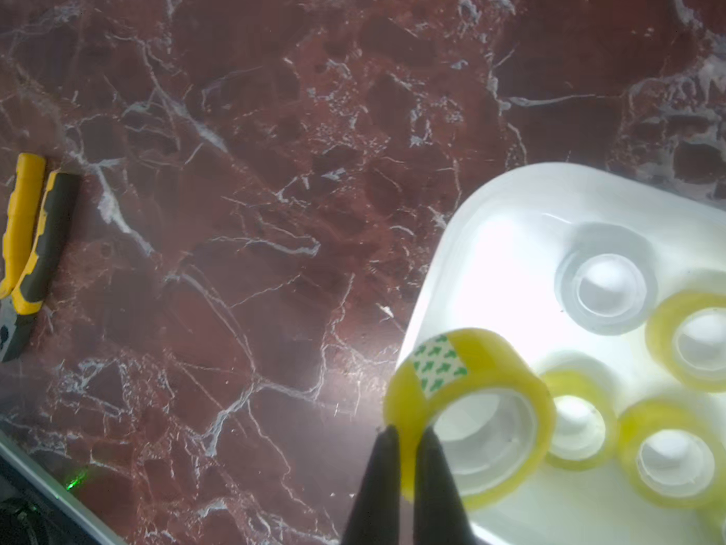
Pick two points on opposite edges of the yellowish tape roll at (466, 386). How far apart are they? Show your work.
Actual size: about 5.2 cm
Opposite edges: (449, 332), (492, 502)
Size in pixels = sqrt((492 - 449)^2 + (502 - 332)^2) = 175 px
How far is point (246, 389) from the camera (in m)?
0.271
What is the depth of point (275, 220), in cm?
25.6
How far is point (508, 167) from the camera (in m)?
0.215
